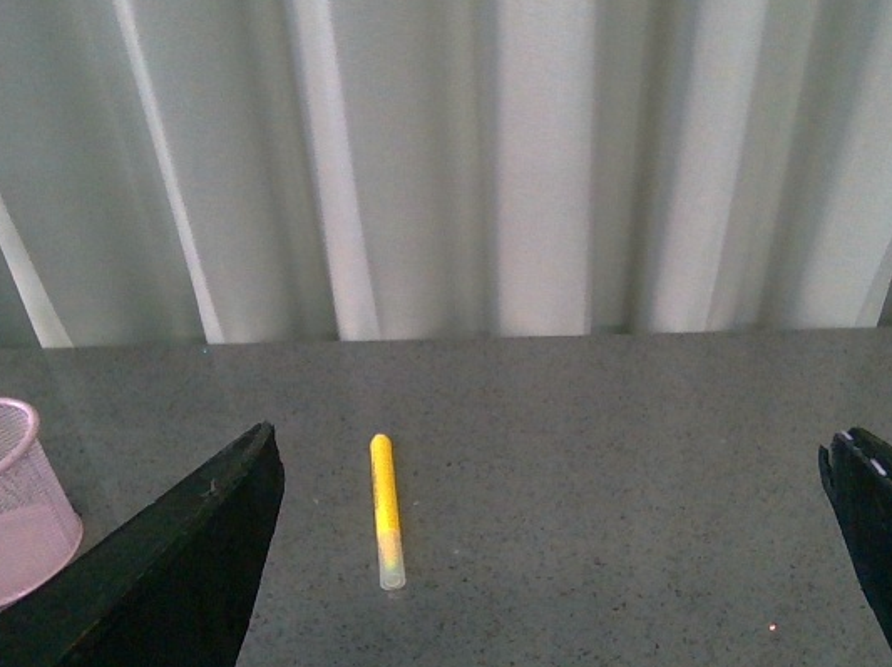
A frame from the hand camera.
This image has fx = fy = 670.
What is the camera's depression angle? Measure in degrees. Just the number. 31
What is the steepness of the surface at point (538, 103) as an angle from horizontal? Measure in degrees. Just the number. 86
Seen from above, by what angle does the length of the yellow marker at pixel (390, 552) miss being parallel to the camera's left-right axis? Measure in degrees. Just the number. 82
